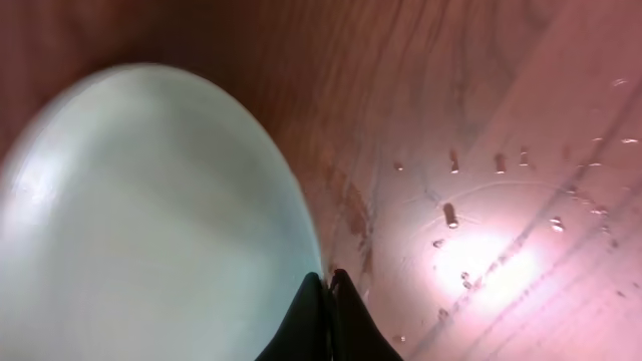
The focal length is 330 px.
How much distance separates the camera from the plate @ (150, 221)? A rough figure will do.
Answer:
0.15 m
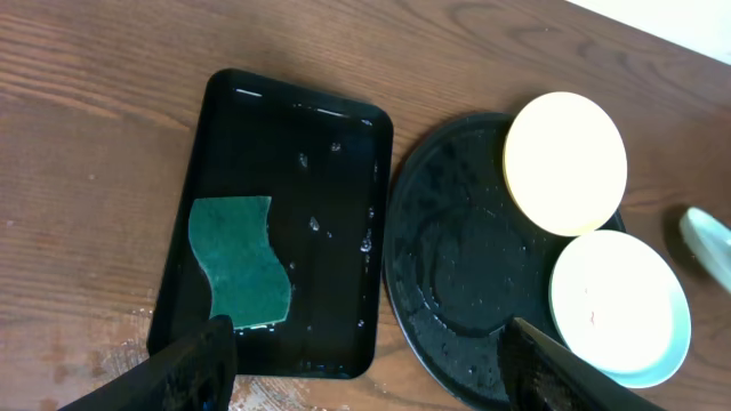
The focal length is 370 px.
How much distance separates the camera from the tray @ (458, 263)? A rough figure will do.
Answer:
0.43 m
